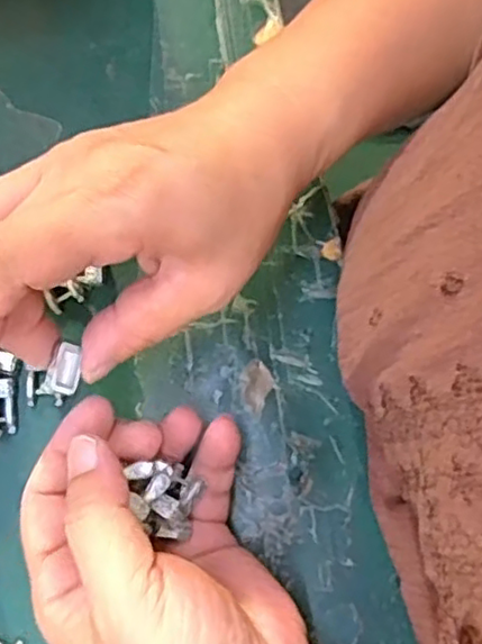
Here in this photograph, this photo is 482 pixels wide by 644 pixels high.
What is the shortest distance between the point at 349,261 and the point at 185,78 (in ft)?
0.467

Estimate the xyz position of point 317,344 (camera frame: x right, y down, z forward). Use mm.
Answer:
(32, 9, 308)

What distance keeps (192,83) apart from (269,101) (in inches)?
4.16

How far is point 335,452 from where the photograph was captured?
298 millimetres

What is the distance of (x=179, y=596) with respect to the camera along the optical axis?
212 millimetres

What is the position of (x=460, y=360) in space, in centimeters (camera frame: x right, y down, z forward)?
(5.7, 1.0, 19.2)

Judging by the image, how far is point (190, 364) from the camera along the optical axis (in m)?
0.303

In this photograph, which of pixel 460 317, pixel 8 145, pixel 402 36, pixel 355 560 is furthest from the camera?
pixel 8 145

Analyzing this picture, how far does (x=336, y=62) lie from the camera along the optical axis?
0.251m

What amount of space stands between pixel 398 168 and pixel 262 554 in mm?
156

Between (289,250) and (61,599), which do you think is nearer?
(61,599)

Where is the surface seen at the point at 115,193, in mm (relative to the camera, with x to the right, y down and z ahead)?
(-36, -37, 202)

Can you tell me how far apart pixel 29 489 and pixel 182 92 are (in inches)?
7.60

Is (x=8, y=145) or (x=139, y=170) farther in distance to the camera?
(x=8, y=145)

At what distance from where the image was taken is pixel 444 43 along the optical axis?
27.1 centimetres

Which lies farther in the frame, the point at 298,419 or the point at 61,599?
the point at 298,419

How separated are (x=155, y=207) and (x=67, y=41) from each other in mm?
180

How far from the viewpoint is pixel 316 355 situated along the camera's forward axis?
1.007 ft

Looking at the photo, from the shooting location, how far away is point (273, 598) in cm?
24.7

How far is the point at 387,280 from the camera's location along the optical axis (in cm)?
22.3

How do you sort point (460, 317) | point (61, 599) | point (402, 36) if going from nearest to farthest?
point (460, 317) → point (61, 599) → point (402, 36)

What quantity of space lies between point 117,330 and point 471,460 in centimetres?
11.5

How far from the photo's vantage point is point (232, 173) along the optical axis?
8.85 inches
